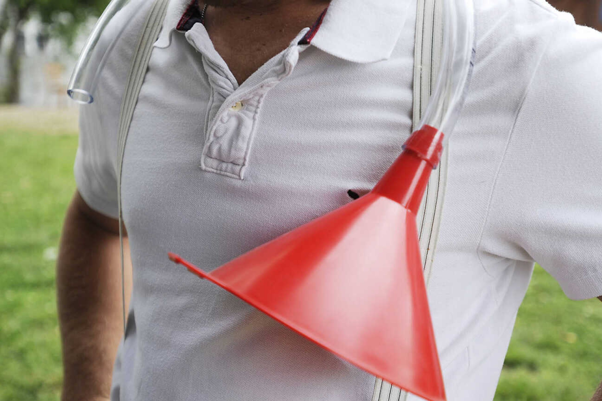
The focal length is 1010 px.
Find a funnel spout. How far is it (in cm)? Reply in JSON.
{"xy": [412, 169], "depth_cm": 77.7}
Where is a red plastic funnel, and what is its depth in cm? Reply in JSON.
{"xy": [356, 277], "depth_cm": 73.2}
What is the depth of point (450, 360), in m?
0.934
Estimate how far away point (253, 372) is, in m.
0.927
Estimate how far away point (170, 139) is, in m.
0.982
